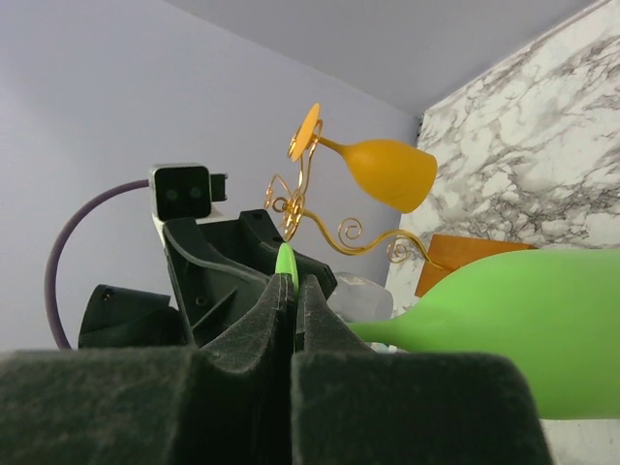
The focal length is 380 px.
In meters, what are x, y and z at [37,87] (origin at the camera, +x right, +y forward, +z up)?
(-0.503, 0.684, 0.269)

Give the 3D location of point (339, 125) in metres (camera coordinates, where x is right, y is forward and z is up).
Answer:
(0.063, 0.897, 0.259)

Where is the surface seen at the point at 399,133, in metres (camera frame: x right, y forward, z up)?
(0.218, 0.955, 0.257)

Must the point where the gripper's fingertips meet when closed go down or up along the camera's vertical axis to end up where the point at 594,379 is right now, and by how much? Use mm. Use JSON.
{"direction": "down", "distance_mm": 32}

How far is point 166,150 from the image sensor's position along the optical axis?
753mm

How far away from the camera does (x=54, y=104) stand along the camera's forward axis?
691 millimetres

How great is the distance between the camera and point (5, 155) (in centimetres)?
65.6

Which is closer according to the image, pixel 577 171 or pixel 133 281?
pixel 577 171

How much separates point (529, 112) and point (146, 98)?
0.698 m

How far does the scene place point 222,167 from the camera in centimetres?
78.9

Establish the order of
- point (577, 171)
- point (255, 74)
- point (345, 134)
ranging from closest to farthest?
1. point (577, 171)
2. point (255, 74)
3. point (345, 134)

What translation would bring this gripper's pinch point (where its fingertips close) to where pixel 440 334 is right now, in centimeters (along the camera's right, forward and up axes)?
(5.8, 0.5, -2.1)

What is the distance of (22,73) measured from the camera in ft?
2.223

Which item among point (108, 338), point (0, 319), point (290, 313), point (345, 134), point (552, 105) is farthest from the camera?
point (345, 134)

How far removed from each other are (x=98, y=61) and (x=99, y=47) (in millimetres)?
28

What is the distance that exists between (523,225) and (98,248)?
716 millimetres

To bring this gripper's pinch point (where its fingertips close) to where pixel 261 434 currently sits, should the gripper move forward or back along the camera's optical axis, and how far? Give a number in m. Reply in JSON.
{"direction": "back", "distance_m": 0.088}

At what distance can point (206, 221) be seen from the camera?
0.291 meters

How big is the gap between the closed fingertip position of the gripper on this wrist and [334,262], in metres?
0.705

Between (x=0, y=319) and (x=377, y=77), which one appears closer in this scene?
(x=0, y=319)

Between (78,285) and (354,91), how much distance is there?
724 mm

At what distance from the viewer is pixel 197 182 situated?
0.291m

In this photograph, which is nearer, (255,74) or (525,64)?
(525,64)

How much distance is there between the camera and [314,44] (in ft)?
2.652

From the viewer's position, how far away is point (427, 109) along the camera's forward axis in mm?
912

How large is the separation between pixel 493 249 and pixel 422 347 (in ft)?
1.515

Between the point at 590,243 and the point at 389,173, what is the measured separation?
0.255 m
